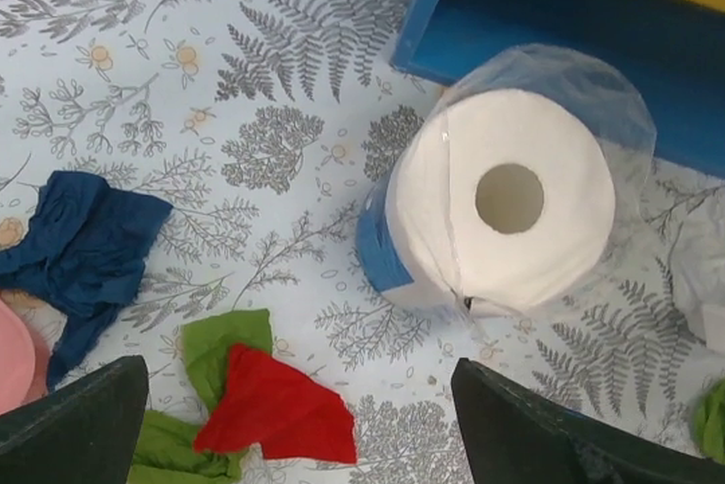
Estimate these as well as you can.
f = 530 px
<question>If grasping right here misses the white paper roll, should the retry be further to the left or right in the camera view?</question>
<answer>right</answer>
<question>If this photo were printed across a two-page spread, which page would the white paper roll be on, left or right?</question>
<answer>right</answer>
